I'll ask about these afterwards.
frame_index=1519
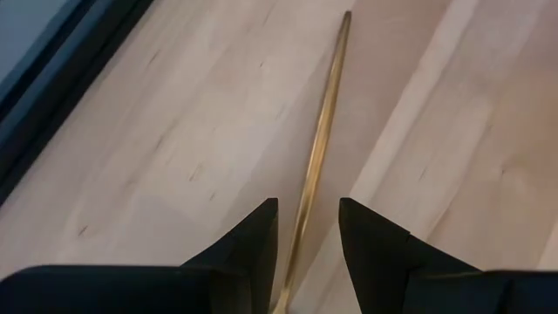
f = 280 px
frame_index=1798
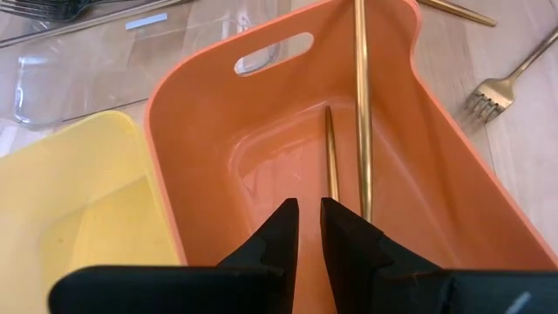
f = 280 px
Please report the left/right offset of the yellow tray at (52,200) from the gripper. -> left by 6 inches
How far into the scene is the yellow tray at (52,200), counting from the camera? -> 7 inches
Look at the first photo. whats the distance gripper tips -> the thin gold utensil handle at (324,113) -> 2 inches
